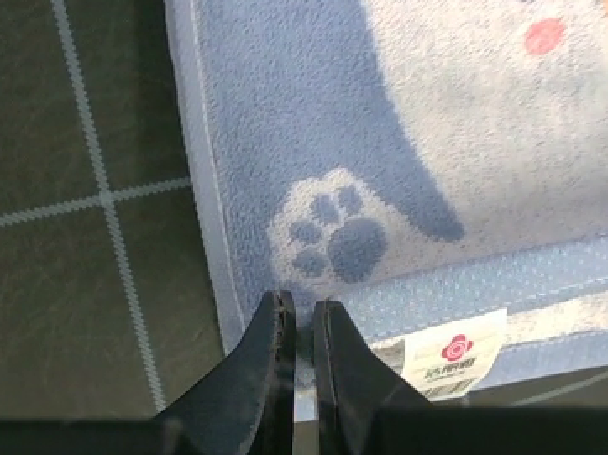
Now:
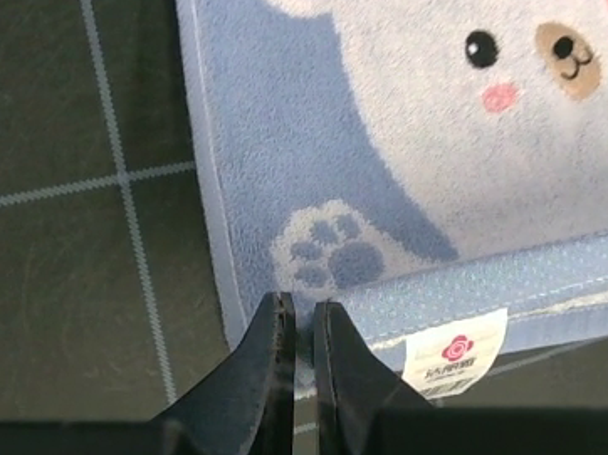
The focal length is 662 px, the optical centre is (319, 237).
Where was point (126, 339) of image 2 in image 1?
[116, 377]
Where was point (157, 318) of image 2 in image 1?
[149, 352]
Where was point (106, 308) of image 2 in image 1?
[92, 343]
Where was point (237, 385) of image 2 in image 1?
on the gripper
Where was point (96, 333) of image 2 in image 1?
[82, 370]
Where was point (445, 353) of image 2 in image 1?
moved
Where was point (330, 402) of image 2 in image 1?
on the gripper
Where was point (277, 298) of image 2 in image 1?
on the gripper
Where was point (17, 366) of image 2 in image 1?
out of view
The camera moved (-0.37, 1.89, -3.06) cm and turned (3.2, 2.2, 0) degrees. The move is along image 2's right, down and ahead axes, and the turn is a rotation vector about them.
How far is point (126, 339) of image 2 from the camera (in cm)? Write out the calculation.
Match in image 1: (116, 377)
Lens distortion: small
Corrected for the turn = (116, 377) rotated by (-3.2, -2.2, 0) degrees = (85, 418)
Disparity in y = 418 - 339 = 79 px
Pixels from centre = 418 - 237 = 181 px
Depth = (focal length * move down - pixels from centre * move ahead) / disparity = (662 * 1.89 - 181 * (-3.06)) / 79 = (1251.18 - (-553.86)) / 79 = 1805.04 / 79 = 22.8 cm
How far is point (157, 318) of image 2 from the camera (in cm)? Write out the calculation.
Match in image 1: (149, 352)
Lens distortion: small
Corrected for the turn = (149, 352) rotated by (-3.2, -2.2, 0) degrees = (119, 392)
Disparity in y = 392 - 318 = 74 px
Pixels from centre = 392 - 237 = 155 px
Depth = (focal length * move down - pixels from centre * move ahead) / disparity = (662 * 1.89 - 155 * (-3.06)) / 74 = (1251.18 - (-474.3)) / 74 = 1725.48 / 74 = 23.3 cm
